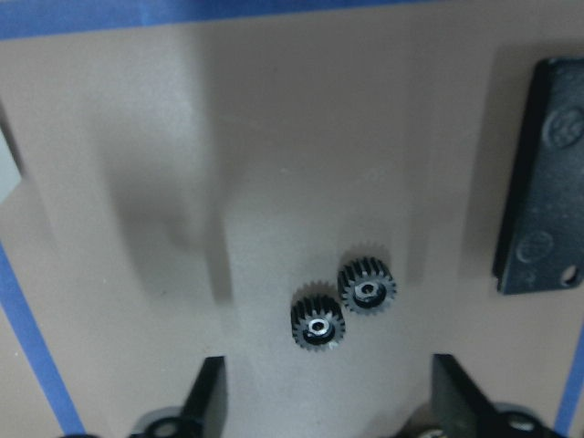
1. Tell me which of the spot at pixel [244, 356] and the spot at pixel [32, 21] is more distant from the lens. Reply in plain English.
Of the spot at pixel [244, 356] and the spot at pixel [32, 21], the camera is farther from the spot at pixel [244, 356].
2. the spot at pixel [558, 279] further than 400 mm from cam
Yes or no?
no
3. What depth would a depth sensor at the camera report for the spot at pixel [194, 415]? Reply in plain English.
Relative to the camera, the spot at pixel [194, 415] sits at a depth of 122 mm.
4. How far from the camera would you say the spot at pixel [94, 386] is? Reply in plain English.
The distance between the lens and the spot at pixel [94, 386] is 184 mm.
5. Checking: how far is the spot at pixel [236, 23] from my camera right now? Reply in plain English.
Relative to the camera, the spot at pixel [236, 23] sits at a depth of 126 mm.
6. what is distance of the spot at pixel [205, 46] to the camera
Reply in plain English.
The z-distance from the camera to the spot at pixel [205, 46] is 128 mm.
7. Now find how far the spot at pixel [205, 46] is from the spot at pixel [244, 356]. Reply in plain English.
From the spot at pixel [244, 356] to the spot at pixel [205, 46] it is 125 mm.
